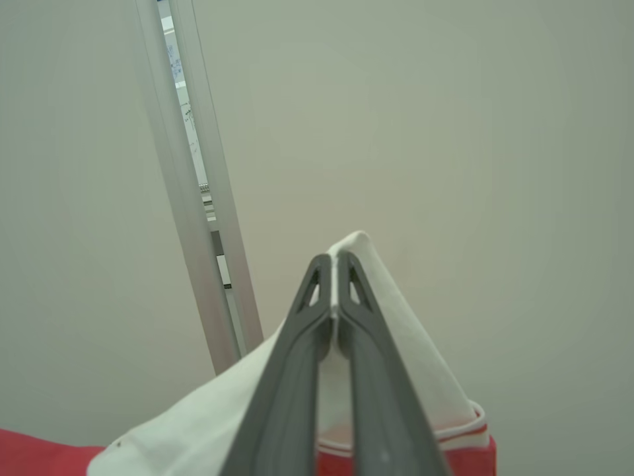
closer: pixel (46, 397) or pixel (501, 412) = pixel (501, 412)
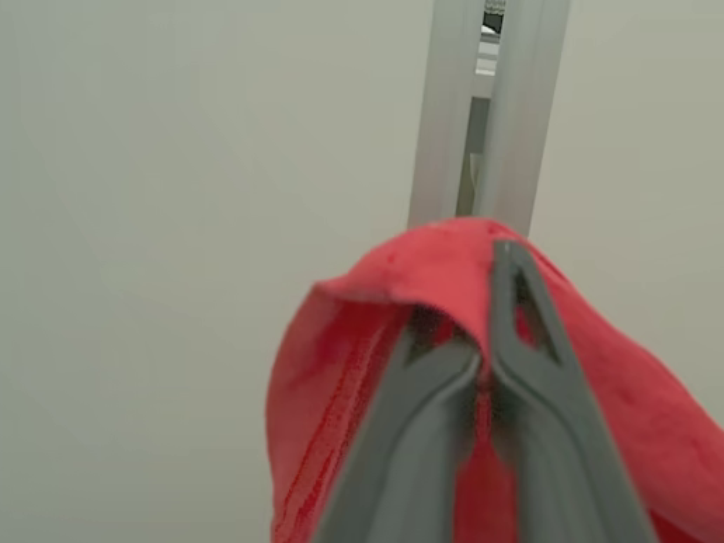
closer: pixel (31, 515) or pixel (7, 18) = pixel (7, 18)
